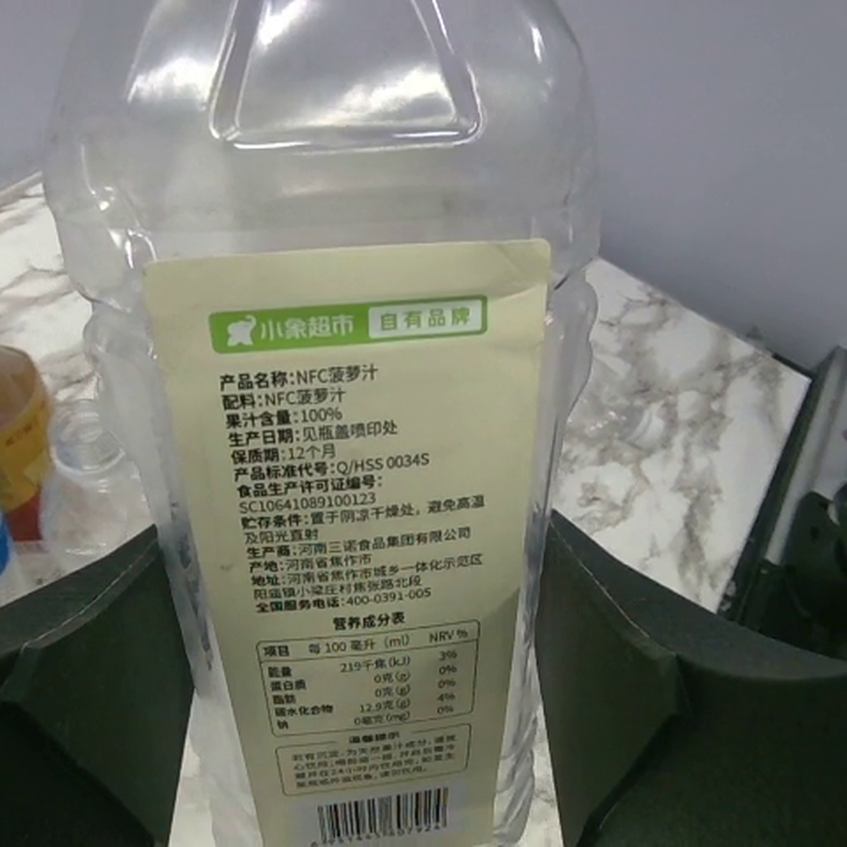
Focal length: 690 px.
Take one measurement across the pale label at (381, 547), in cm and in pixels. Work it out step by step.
True span ≈ 5.1 cm
Edge pixels: (201, 554), (523, 542)
Span in the image = √((523 - 201)² + (554 - 542)²) = 322 px
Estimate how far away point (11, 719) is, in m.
0.068
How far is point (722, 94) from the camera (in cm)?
62.5
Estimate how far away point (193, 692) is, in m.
0.127
